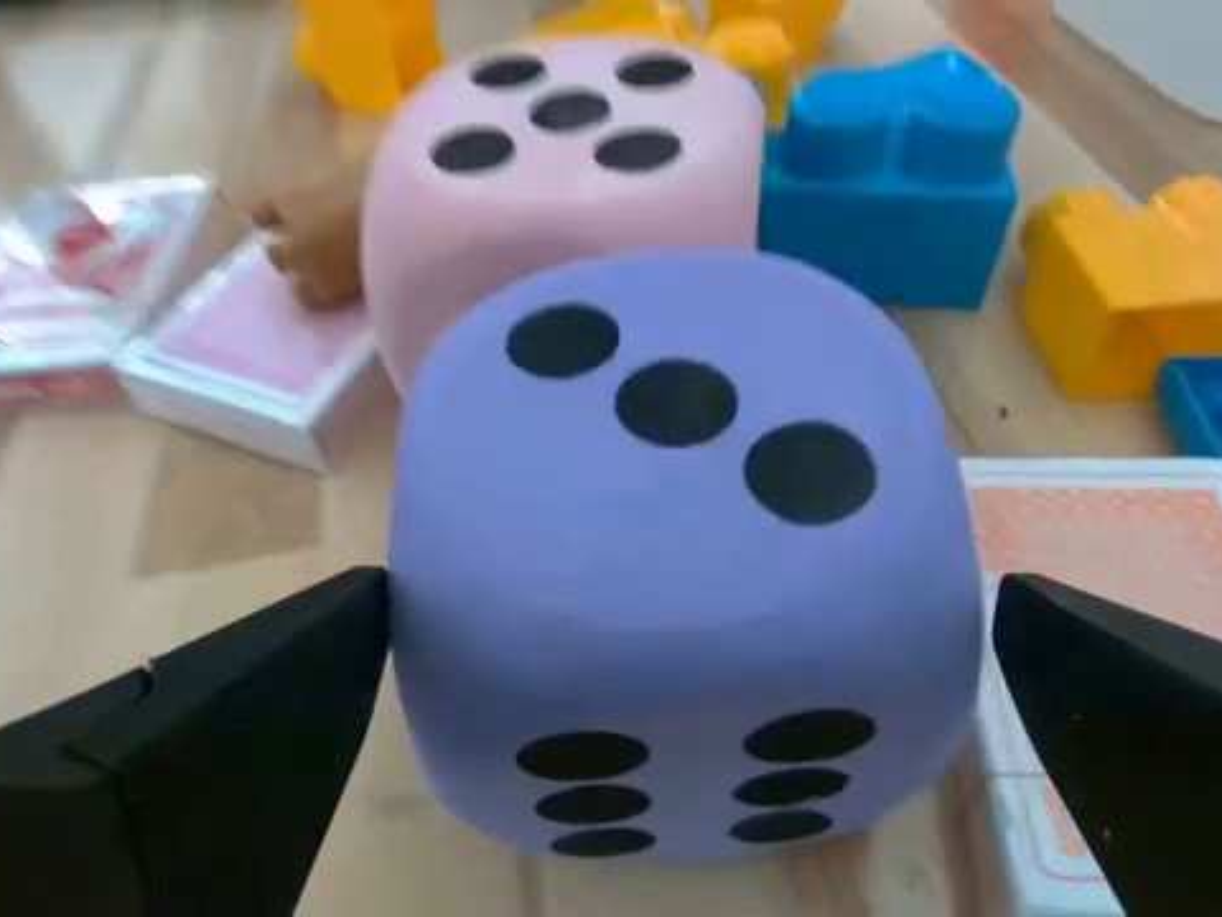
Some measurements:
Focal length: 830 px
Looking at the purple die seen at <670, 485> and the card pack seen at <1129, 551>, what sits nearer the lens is the purple die.
